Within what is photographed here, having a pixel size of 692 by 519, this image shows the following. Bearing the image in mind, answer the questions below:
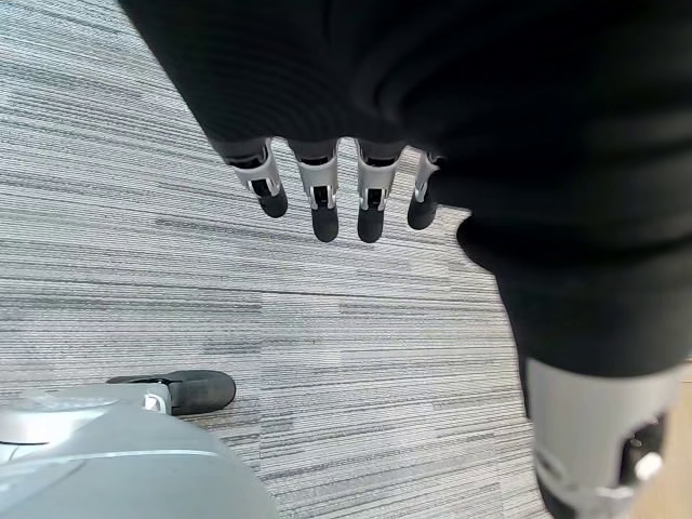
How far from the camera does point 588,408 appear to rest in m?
0.070

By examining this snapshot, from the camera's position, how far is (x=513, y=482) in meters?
0.709

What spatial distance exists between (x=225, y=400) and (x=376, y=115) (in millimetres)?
520

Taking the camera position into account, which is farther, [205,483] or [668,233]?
[205,483]

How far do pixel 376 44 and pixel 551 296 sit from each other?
5.1 centimetres

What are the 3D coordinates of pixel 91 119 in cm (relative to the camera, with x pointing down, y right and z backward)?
(-24.4, -40.1, -51.7)

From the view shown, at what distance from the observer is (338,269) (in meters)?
0.621

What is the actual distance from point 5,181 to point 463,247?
0.653m

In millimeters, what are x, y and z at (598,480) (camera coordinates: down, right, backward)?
(46, 56, -78)

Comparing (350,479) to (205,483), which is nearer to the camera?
(205,483)

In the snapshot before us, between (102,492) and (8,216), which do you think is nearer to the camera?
(102,492)

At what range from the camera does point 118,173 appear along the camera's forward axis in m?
0.519

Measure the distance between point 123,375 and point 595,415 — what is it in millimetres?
570

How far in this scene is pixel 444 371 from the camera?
0.678m

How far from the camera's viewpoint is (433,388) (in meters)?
0.660

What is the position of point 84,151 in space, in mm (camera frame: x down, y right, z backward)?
(-191, -402, -507)

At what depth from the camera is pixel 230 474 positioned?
180 millimetres

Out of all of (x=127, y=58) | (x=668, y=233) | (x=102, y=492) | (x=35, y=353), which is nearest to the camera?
(x=668, y=233)

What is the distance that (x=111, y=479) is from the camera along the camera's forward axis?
147 mm

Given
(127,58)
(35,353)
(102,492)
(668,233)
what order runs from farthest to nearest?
(127,58)
(35,353)
(102,492)
(668,233)

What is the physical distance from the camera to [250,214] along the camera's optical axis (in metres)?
0.576

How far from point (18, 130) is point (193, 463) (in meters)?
0.590

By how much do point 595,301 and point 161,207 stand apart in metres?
0.597
